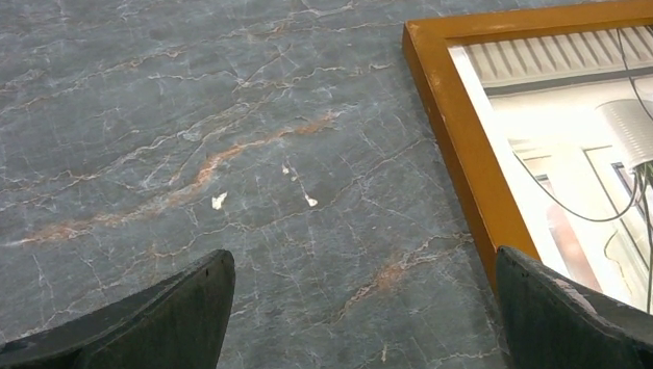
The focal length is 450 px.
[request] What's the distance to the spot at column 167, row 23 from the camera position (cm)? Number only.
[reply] 31.5
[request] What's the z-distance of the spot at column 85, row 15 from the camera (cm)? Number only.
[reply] 32.1
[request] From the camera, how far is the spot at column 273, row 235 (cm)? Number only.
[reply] 22.6
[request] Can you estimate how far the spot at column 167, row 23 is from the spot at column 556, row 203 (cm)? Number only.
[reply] 26.9
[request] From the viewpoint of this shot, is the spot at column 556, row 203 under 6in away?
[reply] no
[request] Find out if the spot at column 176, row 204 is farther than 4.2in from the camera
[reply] yes
